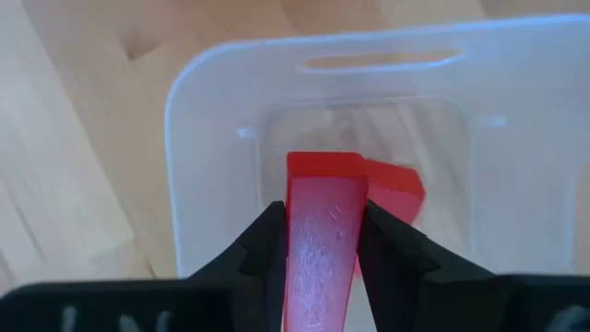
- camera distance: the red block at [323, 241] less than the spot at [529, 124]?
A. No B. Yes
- B.
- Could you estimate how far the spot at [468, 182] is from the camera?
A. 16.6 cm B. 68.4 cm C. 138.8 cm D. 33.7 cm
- A.
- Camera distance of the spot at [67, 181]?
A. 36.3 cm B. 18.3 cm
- B.
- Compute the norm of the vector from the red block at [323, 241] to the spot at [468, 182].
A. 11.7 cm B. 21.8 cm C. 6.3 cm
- A.
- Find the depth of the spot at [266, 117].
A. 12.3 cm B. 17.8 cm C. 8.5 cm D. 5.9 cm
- B.
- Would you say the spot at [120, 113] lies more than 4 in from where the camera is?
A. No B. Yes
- B.
